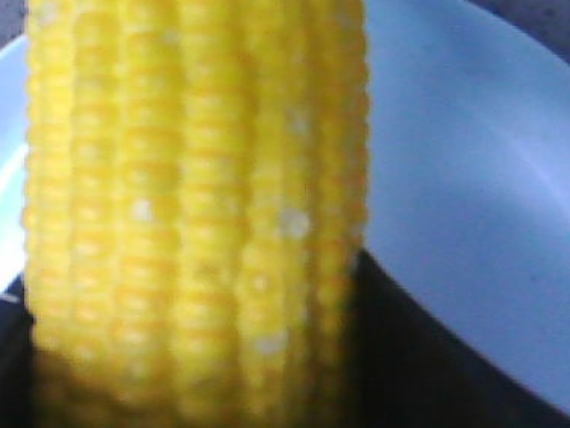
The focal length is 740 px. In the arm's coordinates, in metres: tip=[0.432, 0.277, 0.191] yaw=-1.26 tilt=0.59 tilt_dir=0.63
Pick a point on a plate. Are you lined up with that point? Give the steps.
Plate: pixel (520, 204)
Where the gripper would land: (203, 322)
Gap right in the image ≈ 0.058 m
Gap up in the image ≈ 0.020 m
Image right, in the arm's axes = (cos(yaw), sin(yaw)) = (cos(-1.26), sin(-1.26)) = (0.306, -0.952)
Image up, in the arm's axes = (-sin(yaw), cos(yaw)) = (0.952, 0.306)
Move = gap right × image right + gap up × image up = 0.058 × (0.306, -0.952) + 0.020 × (0.952, 0.306) = (0.037, -0.049) m
Goal = tip + move = (0.432, 0.277) + (0.037, -0.049) = (0.469, 0.228) m
Distance to move = √(0.037² + (-0.049)²) = 0.061 m
Lined up (within 0.02 m)? 0.061 ≥ 0.02, so no
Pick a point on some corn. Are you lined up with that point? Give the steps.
Corn: pixel (194, 211)
Where the gripper would land: (203, 322)
Gap right in the image ≈ 0.006 m
Gap up in the image ≈ 0.014 m
Image right, in the arm's axes = (cos(yaw), sin(yaw)) = (cos(-1.26), sin(-1.26)) = (0.306, -0.952)
Image up, in the arm's axes = (-sin(yaw), cos(yaw)) = (0.952, 0.306)
Move = gap right × image right + gap up × image up = 0.006 × (0.306, -0.952) + 0.014 × (0.952, 0.306) = (0.015, -0.001) m
Goal = tip + move = (0.432, 0.277) + (0.015, -0.001) = (0.447, 0.276) m
Distance to move = √(0.015² + (-0.001)²) = 0.015 m
Lined up (within 0.02 m)? 0.015 < 0.02, so yes
